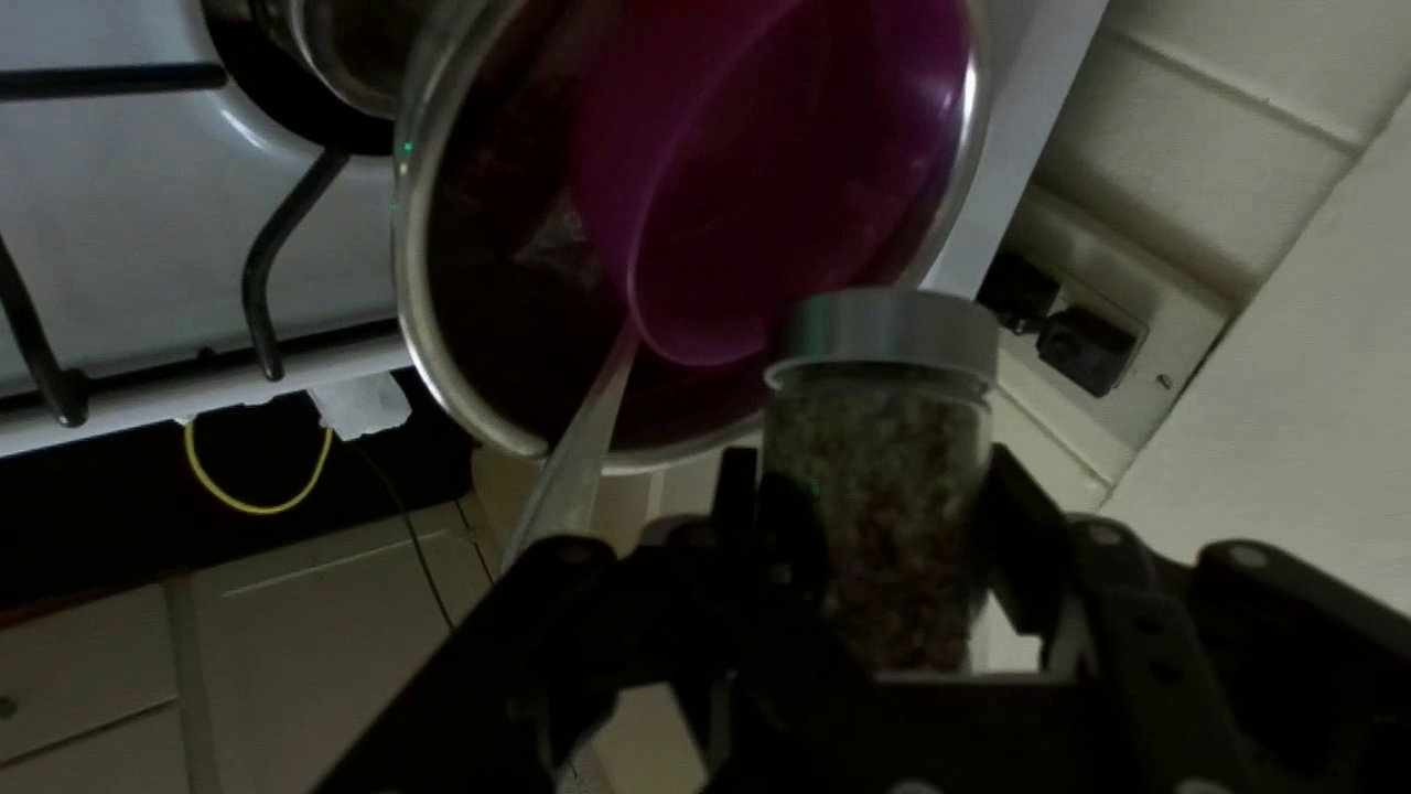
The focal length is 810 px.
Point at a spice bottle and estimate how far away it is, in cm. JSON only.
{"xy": [879, 376], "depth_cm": 14.5}
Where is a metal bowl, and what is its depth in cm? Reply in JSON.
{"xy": [507, 329], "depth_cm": 23.4}
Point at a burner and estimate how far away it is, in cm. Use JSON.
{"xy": [271, 78], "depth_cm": 26.6}
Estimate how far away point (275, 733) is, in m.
1.267
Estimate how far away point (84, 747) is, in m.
1.202
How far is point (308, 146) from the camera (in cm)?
28.3
